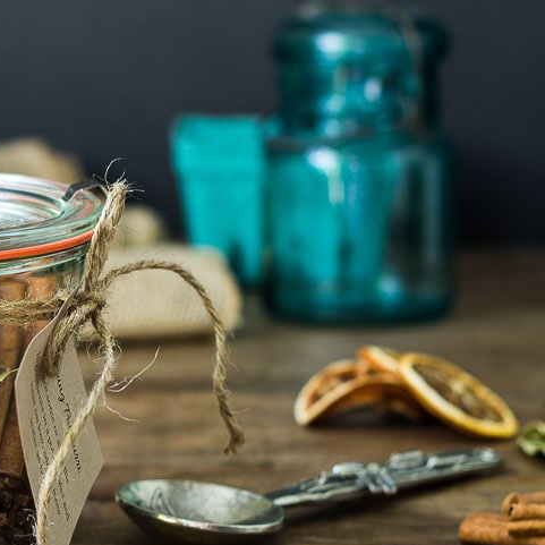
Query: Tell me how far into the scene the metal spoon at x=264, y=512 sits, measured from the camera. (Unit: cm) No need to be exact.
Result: Around 56 cm.
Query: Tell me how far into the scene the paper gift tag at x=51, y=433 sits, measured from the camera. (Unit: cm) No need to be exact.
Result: Around 51 cm.
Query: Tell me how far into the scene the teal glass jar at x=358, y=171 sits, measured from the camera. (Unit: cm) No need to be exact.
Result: Around 83 cm.
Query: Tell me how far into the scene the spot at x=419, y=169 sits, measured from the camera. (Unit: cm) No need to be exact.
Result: Around 84 cm.
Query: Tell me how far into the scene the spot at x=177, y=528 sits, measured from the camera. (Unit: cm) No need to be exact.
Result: Around 54 cm.
